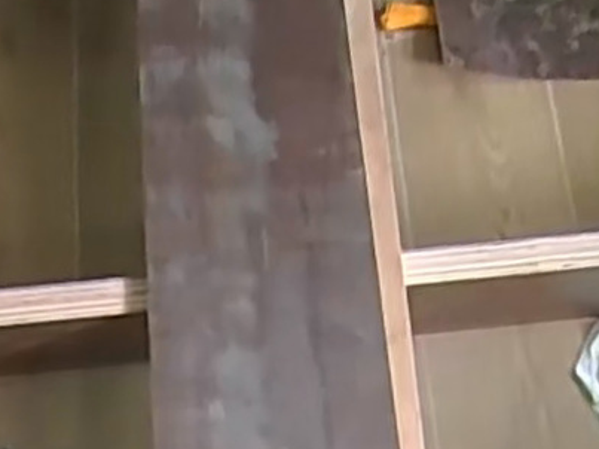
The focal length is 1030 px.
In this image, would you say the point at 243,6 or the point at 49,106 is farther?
the point at 49,106

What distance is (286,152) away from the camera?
1051 millimetres

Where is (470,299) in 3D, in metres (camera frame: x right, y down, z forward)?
(0.196, 0.086, 1.180)

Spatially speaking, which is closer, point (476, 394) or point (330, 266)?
point (330, 266)

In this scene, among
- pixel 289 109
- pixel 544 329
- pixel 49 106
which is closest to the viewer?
pixel 289 109

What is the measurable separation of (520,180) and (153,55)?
0.47m

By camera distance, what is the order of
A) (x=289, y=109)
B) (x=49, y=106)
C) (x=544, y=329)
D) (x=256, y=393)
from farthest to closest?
(x=49, y=106)
(x=544, y=329)
(x=289, y=109)
(x=256, y=393)

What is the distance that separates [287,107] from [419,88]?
293mm

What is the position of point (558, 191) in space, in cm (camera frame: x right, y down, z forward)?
(31.2, -4.0, 124.0)

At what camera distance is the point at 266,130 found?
1.06 meters

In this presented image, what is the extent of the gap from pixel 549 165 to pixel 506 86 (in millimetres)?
114

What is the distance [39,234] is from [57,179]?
7.4cm

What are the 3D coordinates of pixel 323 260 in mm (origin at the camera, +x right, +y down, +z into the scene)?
(23, 35, 1009)

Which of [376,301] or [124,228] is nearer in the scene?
[376,301]

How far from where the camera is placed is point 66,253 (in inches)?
49.88

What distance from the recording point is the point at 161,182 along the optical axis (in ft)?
3.45

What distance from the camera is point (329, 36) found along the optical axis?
3.594ft

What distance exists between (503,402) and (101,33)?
2.263 feet

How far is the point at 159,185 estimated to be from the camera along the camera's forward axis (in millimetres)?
1050

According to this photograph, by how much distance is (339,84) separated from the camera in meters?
1.07

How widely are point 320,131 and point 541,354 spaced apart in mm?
373

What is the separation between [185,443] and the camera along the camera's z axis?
37.47 inches

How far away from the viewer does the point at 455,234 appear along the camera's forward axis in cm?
125.2
